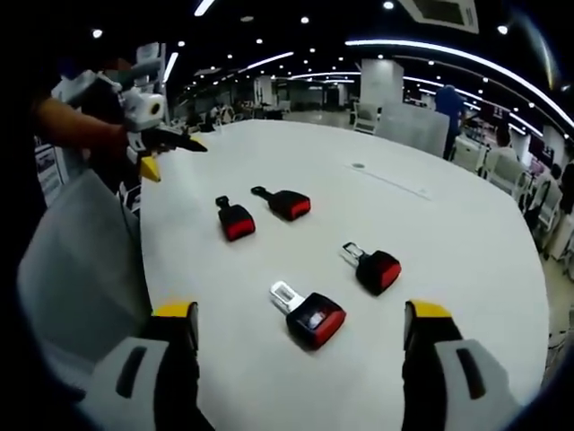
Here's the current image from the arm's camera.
The distance between the lens and the spot at pixel (181, 166) is 0.628 m.
For the spot at pixel (307, 107) versus the spot at pixel (367, 346), the deeper object is the spot at pixel (307, 107).
Measured from the camera, the spot at pixel (326, 161) is 0.588 m away.
Out of the spot at pixel (295, 173) and the spot at pixel (324, 94), closest to the camera is the spot at pixel (295, 173).
The range from the camera to the spot at pixel (338, 118) is 5.004 m.
From the spot at pixel (324, 94) to the spot at pixel (326, 161) it is 6.165 m.
The Euclidean distance from the spot at pixel (307, 107) to the spot at pixel (367, 346) measures 6.505 m.
